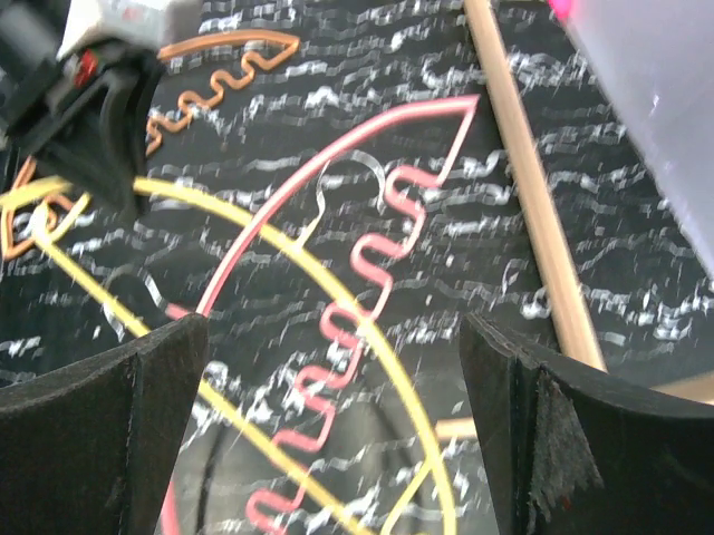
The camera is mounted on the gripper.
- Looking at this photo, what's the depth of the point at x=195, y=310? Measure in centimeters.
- approx. 41.8 centimeters
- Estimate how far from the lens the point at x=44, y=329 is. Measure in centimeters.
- approx. 41.0 centimeters
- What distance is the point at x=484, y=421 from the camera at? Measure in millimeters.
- approx. 124 millimeters
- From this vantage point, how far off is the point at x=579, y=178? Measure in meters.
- approx. 0.488 meters
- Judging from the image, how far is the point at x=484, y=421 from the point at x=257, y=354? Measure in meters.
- approx. 0.308 meters
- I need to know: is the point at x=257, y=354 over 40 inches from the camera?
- no
